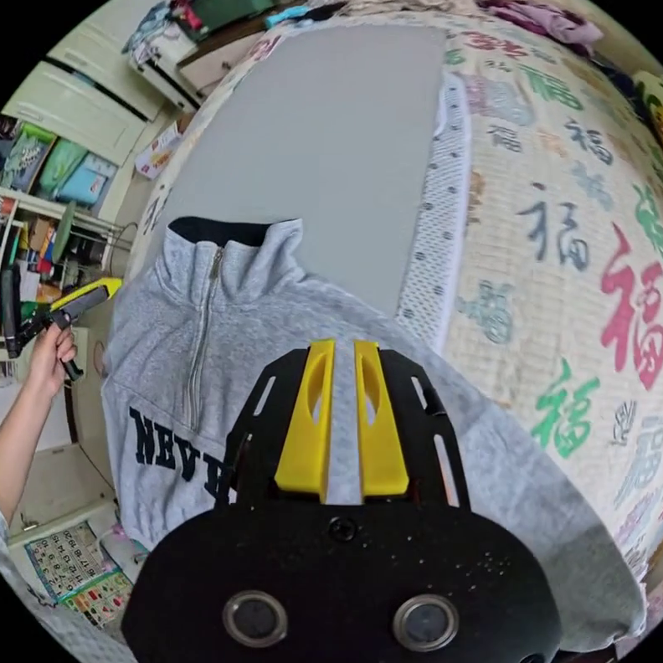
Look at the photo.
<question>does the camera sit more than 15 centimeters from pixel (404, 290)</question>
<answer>Yes.</answer>
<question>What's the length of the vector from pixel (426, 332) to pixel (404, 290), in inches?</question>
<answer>2.7 inches.</answer>
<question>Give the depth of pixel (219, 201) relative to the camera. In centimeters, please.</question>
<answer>43.9 centimeters.</answer>
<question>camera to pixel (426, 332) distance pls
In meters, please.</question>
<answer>0.323 meters.</answer>
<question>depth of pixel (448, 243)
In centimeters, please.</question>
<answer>32.1 centimeters.</answer>
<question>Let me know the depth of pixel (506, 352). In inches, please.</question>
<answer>11.5 inches.</answer>
